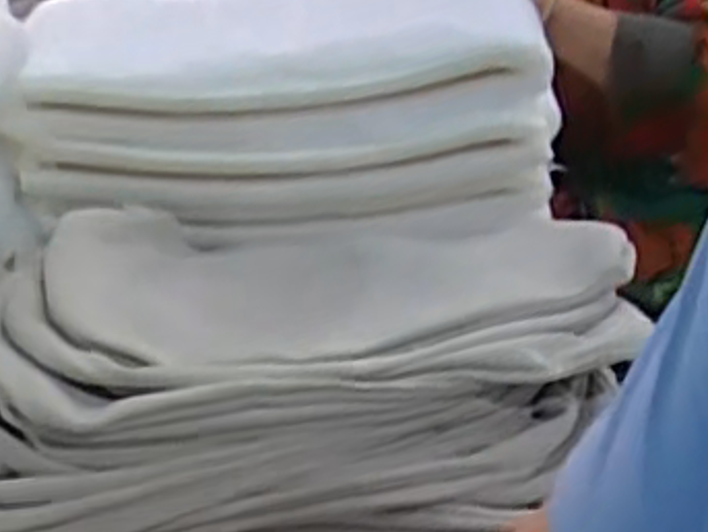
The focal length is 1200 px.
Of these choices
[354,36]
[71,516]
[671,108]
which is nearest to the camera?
[71,516]

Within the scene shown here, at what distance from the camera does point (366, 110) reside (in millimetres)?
1005

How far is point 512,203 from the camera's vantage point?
1.037 metres

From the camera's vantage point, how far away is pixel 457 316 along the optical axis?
2.694 feet

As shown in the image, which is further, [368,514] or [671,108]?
[671,108]

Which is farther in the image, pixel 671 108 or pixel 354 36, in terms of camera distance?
pixel 671 108

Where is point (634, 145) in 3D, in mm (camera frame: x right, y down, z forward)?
(340, -147, 1476)

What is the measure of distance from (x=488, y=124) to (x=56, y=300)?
386mm

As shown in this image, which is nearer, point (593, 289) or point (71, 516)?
point (71, 516)

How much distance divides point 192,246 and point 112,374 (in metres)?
0.257

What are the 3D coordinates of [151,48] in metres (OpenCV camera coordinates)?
(-0.184, -0.198, 1.085)

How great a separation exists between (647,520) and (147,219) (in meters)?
0.677

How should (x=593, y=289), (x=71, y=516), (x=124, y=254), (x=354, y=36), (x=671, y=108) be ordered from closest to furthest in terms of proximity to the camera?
(x=71, y=516), (x=593, y=289), (x=124, y=254), (x=354, y=36), (x=671, y=108)

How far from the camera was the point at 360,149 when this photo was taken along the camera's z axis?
3.321 feet

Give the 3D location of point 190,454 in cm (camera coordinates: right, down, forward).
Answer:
(-10.4, 12.0, 75.8)

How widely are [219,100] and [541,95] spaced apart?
0.267 meters

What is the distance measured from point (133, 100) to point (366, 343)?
335 mm

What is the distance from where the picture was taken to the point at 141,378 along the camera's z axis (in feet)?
2.495

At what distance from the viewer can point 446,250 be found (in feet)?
3.135

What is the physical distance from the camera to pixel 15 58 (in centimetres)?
92.0

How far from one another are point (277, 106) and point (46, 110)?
0.631ft

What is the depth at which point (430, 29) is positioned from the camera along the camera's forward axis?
40.65 inches

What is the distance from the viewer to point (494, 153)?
40.01 inches
